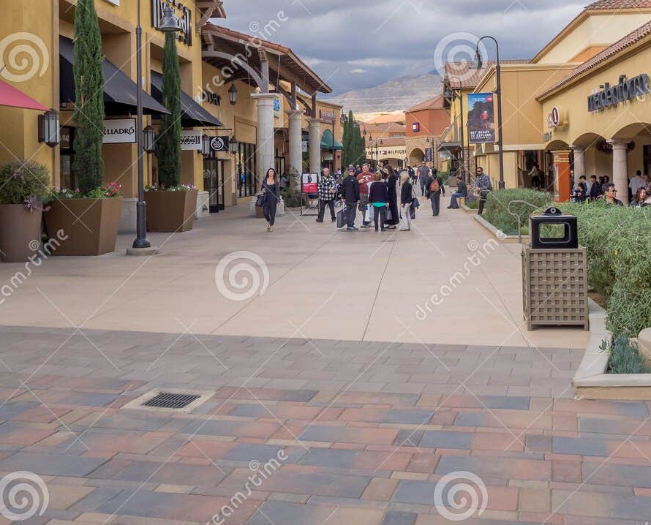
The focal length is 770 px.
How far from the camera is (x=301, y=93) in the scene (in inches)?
1731

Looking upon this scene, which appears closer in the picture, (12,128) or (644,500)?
(644,500)

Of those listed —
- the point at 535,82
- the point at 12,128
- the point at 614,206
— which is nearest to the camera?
the point at 614,206

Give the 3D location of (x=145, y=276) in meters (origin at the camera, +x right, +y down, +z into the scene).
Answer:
(-2.78, 0.19, 12.19)

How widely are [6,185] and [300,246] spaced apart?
5.83 m

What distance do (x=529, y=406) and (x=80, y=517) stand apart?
2.97 meters

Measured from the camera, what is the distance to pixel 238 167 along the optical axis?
34.6 meters

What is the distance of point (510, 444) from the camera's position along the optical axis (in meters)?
4.62

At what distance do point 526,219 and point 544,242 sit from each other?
10.6 meters

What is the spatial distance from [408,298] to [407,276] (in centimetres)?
199

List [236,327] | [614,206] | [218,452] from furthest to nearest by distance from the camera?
[614,206] → [236,327] → [218,452]

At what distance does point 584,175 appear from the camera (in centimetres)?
2795

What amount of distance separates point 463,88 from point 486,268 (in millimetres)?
37828

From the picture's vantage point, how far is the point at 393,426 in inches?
197

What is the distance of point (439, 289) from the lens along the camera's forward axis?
406 inches

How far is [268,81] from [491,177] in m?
19.8

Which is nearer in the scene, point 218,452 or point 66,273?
point 218,452

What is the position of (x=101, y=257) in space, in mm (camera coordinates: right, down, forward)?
(-4213, -125, 14771)

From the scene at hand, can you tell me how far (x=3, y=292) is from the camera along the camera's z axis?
34.4 ft

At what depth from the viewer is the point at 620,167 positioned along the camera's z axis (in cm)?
2156

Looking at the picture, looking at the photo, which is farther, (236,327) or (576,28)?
(576,28)

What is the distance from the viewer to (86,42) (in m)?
14.9

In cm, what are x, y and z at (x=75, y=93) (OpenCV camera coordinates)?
(-485, -328, 1493)
